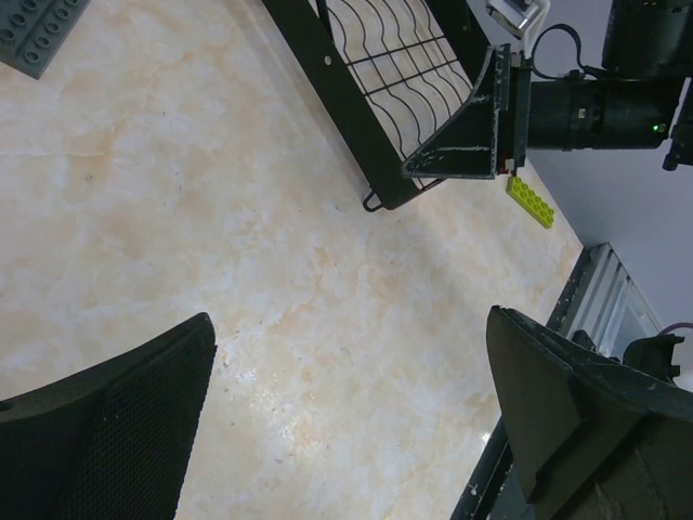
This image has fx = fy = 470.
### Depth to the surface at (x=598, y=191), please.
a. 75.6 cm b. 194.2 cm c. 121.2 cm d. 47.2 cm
a

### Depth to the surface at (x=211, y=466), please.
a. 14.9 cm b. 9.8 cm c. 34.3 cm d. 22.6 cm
c

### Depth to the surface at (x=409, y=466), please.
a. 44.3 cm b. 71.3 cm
a

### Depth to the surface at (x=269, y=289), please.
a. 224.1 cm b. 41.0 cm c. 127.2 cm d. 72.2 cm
b

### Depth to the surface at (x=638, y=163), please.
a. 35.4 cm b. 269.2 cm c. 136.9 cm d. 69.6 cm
d

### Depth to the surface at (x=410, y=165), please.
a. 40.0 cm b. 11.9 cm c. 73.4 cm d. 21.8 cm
a

